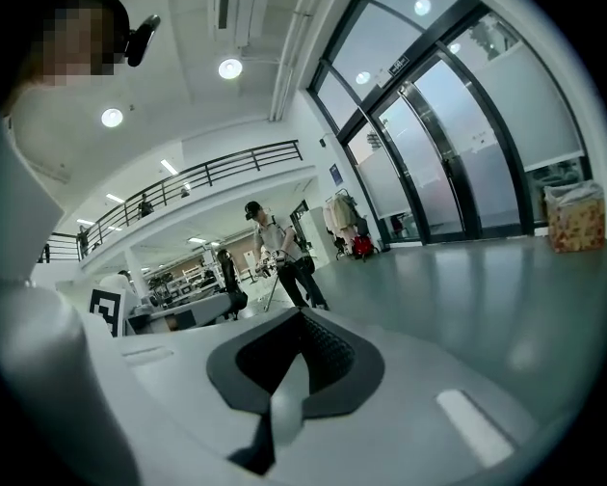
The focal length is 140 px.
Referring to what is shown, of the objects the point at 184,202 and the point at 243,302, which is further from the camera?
the point at 184,202

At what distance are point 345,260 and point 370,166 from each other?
6.652 ft

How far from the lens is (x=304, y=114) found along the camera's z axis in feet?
8.884

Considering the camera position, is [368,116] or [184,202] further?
[184,202]

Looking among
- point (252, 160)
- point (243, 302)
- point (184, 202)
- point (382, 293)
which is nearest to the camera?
point (382, 293)

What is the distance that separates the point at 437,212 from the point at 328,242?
258.2cm

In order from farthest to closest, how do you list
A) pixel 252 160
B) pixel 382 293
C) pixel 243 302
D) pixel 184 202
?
pixel 252 160
pixel 184 202
pixel 243 302
pixel 382 293

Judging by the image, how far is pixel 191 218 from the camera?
2.681 metres

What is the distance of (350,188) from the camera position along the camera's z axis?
2666 mm

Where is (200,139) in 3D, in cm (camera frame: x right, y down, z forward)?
(-275.7, -273.0, 286.3)

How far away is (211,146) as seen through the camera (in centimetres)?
294.8

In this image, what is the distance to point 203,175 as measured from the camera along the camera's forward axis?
2878 mm

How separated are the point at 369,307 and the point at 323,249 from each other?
104.50 inches

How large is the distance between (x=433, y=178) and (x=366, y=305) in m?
1.873

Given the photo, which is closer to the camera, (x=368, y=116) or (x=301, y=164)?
(x=368, y=116)

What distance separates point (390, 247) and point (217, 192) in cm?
373.4

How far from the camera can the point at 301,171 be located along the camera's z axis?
3.368 meters

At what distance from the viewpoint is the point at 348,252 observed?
3062 millimetres

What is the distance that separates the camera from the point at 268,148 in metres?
3.338

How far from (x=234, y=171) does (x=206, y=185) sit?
75.2cm

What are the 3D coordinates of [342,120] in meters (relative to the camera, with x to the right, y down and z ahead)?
(0.794, -2.488, 2.337)

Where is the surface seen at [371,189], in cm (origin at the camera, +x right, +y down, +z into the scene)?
(134.1, -104.7, 259.7)

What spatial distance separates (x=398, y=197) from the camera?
2.139 m
